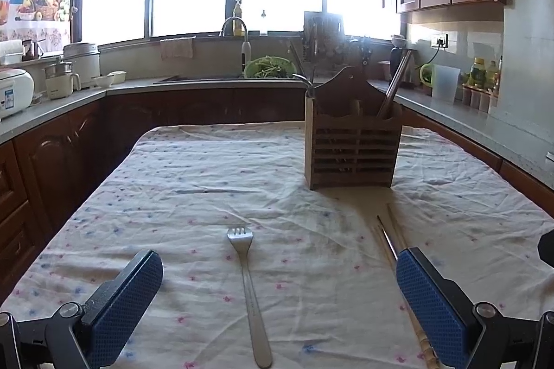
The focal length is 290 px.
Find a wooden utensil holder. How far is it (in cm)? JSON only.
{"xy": [353, 149], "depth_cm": 42.1}
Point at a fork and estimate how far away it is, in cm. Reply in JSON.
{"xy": [239, 237], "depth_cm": 30.1}
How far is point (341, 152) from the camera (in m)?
0.421
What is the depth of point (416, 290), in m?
0.088
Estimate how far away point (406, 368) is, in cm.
16.2
